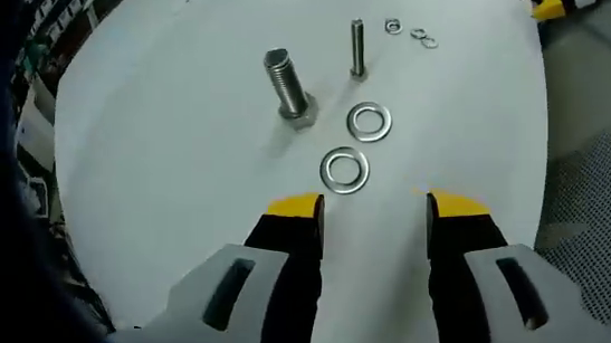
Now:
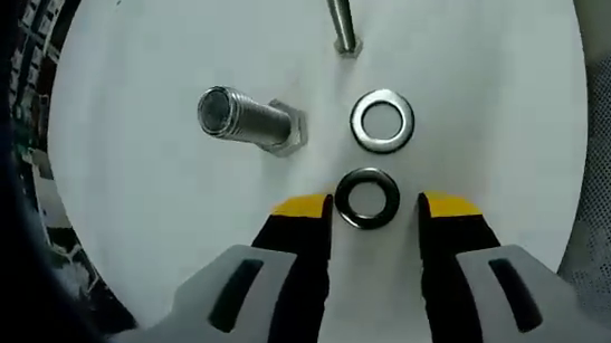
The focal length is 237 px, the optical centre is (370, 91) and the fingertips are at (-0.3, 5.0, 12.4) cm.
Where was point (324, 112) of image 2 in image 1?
[331, 108]
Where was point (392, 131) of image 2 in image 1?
[375, 128]
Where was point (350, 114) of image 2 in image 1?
[348, 112]
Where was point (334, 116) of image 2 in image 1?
[337, 112]
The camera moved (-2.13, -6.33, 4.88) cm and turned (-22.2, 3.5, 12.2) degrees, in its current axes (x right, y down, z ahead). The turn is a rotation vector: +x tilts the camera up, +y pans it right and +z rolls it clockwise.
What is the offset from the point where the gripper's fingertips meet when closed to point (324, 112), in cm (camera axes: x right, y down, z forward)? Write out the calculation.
Match in image 1: (331, 108)
Lens distortion: small
Corrected for the turn = (331, 108) rotated by (22.2, -3.5, -12.2) degrees = (308, 24)
Disparity in y = 24 - 112 = -88 px
Pixels from centre = 24 - 91 = -67 px
Depth = (focal length · move down - pixels from centre · move ahead) / disparity = (237 · (-6.33) - (-67) · 4.88) / (-88) = (-1500.21 - (-326.96)) / (-88) = -1173.25 / (-88) = 13.3 cm
Right of the camera = (x - centre x) · depth / focal length = (324 - 370) · 13.3 / 237 = -2.6 cm
Down from the camera = (y - centre y) · depth / focal length = (112 - 91) · 13.3 / 237 = 1.2 cm
From the fingertips = (right, down, depth) - fingertips = (-2.6, 1.2, 13.3) - (-0.3, 5.0, 12.4) = (-2.3, -3.8, 0.9) cm
Would closing now pinch that exact spot? no
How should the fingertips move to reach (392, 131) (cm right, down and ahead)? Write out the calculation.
Match in image 1: (375, 128)
Lens distortion: small
Corrected for the turn = (375, 128) rotated by (22.2, -3.5, -12.2) degrees = (358, 35)
Disparity in y = 35 - 131 = -96 px
Pixels from centre = 35 - 91 = -56 px
Depth = (focal length · move down - pixels from centre · move ahead) / disparity = (237 · (-6.33) - (-56) · 4.88) / (-96) = (-1500.21 - (-273.28)) / (-96) = -1226.93 / (-96) = 12.8 cm
Right of the camera = (x - centre x) · depth / focal length = (392 - 370) · 12.8 / 237 = 1.2 cm
Down from the camera = (y - centre y) · depth / focal length = (131 - 91) · 12.8 / 237 = 2.2 cm
From the fingertips = (right, down, depth) - fingertips = (1.2, 2.2, 12.8) - (-0.3, 5.0, 12.4) = (1.5, -2.8, 0.4) cm
Would closing now pinch that exact spot? no
